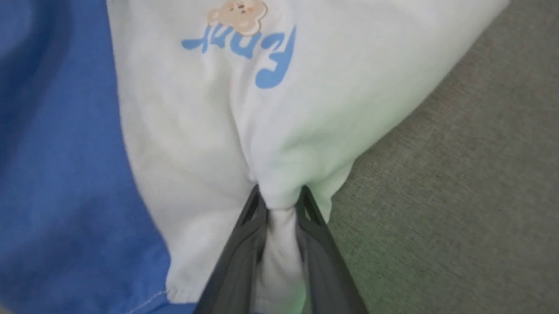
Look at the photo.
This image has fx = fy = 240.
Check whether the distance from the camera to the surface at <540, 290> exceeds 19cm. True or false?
False
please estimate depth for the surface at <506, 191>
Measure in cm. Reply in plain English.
I'd say 11.0cm.
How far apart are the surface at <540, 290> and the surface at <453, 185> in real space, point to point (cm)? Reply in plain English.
6.6cm or so.
